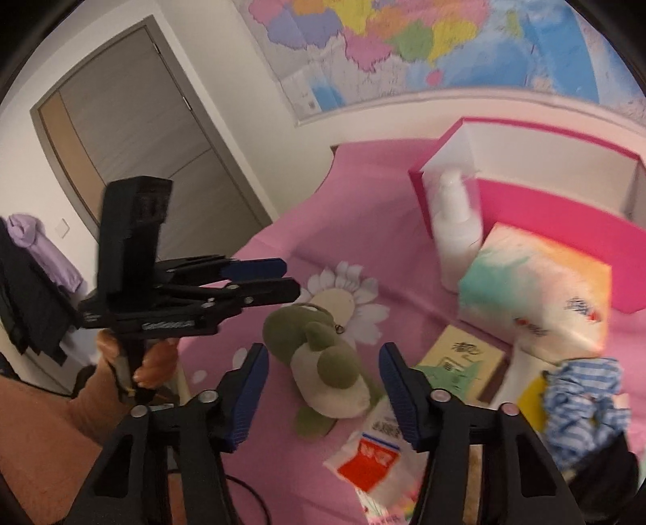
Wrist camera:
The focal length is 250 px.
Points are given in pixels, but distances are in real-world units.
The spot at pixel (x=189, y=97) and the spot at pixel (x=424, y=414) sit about 157.9 cm from each other.
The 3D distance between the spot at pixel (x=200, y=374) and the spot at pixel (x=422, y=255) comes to 31.3 cm.
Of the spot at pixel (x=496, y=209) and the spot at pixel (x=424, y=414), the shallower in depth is the spot at pixel (x=424, y=414).
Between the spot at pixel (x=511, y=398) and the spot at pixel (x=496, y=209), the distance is 15.5 cm.
